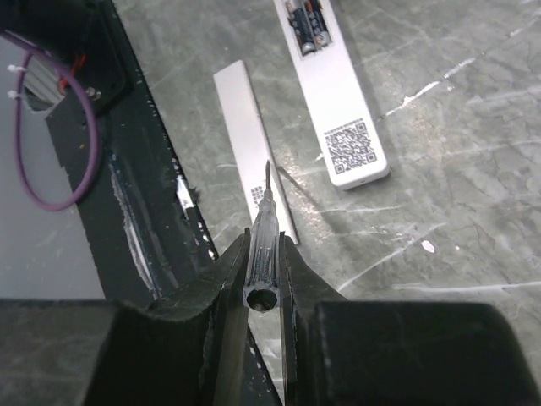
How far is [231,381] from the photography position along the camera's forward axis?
85mm

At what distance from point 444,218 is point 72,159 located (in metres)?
0.34

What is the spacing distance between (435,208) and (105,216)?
0.27 metres

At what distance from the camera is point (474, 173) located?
191 mm

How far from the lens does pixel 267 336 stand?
233 millimetres

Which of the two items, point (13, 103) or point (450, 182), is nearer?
point (450, 182)

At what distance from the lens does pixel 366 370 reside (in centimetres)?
3.0

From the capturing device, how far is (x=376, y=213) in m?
0.21

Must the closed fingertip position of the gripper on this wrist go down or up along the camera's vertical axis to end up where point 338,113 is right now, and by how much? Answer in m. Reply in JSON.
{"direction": "up", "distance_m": 0.073}

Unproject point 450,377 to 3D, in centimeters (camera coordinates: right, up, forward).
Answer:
(1.6, -1.6, 3.0)

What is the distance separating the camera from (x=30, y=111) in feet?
1.20

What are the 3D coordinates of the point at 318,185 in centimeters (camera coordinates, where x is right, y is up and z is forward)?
(2.9, 1.1, 22.9)

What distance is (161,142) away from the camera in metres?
0.29

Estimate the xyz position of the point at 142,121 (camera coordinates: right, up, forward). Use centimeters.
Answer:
(-12.2, 7.2, 30.0)

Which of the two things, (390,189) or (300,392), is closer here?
(300,392)

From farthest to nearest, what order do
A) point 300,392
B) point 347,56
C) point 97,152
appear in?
point 97,152 > point 347,56 > point 300,392

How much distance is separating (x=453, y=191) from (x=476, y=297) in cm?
6.1

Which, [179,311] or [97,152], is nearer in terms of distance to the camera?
[179,311]

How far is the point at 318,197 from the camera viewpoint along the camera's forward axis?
0.747 ft

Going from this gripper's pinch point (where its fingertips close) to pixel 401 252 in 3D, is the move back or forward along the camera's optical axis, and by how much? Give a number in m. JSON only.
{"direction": "forward", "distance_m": 0.054}

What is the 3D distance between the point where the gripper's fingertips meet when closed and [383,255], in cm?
9.4

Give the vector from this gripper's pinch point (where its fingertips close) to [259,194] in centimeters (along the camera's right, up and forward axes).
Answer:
(-0.7, 2.4, 9.1)

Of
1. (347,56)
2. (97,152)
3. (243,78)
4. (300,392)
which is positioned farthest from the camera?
(97,152)

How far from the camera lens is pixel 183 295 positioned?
81mm

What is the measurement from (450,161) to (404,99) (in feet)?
0.16

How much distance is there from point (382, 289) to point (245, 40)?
8.40 inches

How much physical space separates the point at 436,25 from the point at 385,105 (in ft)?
0.19
